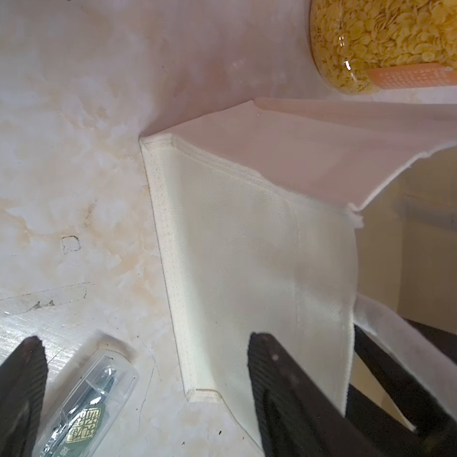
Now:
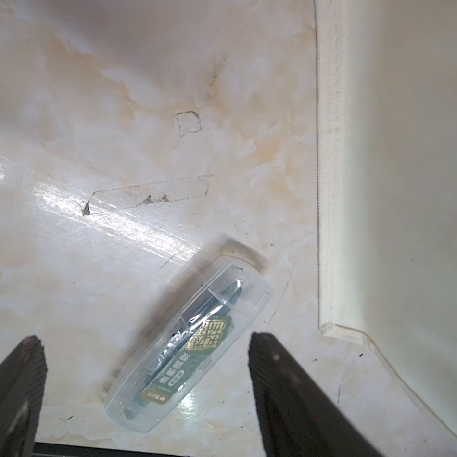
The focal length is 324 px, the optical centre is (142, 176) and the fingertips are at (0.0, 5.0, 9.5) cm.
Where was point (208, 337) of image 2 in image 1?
[85, 427]
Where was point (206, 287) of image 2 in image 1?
[84, 379]
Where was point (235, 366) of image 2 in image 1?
out of view
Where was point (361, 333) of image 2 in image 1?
[214, 391]
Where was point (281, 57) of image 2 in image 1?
[134, 199]
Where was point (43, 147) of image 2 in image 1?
out of view
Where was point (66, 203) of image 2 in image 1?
out of view
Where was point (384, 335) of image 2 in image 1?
[229, 394]
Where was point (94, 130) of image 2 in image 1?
out of view
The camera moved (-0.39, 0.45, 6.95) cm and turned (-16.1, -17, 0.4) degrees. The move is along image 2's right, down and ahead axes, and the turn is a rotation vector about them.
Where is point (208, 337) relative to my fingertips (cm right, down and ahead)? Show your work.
Match in image 1: (85, 427)
Lens distortion: small, but non-square pixels can throw off triangulation
Depth ≈ 19.5 cm
Right of the camera ≈ 3.9 cm
Down from the camera ≈ 9.1 cm
From the fingertips = (right, down, depth) − fingertips = (3.9, 9.1, 19.5) − (0.0, 5.0, 9.5) = (3.9, 4.1, 10.0) cm
Between the fingers? no
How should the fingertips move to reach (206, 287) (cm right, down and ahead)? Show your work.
Match in image 1: (84, 379)
Lens distortion: small
With the camera's turn undone = (84, 379) rotated by (16.1, 17, -0.4) degrees = (184, 267)
Disparity in x = 184 − 206 = -22 px
Pixels from centre = 184 − 142 = 42 px
Depth = (focal length × move right − pixels from centre × move ahead) ÷ disparity = (324 × (-0.39) − 42 × 6.95) ÷ (-22) = (-126.36 − 291.9) ÷ (-22) = -418.26 ÷ (-22) = 19.0 cm
Right of the camera ≈ 3.7 cm
Down from the camera ≈ 6.1 cm
From the fingertips = (right, down, depth) − fingertips = (3.7, 6.1, 19.0) − (0.0, 5.0, 9.5) = (3.7, 1.1, 9.5) cm
Between the fingers? no
